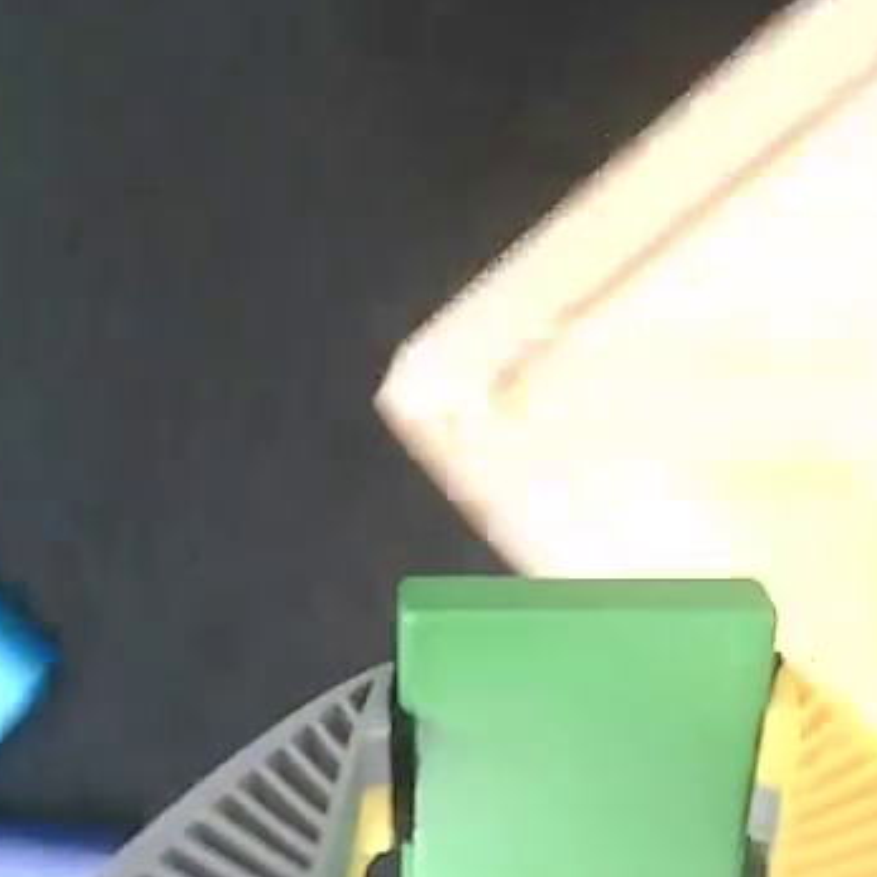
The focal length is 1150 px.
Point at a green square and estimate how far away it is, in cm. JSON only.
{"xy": [587, 711], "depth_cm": 11.5}
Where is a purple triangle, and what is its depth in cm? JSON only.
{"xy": [18, 875], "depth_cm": 18.1}
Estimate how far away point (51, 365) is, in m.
0.159
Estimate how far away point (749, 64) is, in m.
0.135
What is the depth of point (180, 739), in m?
0.182
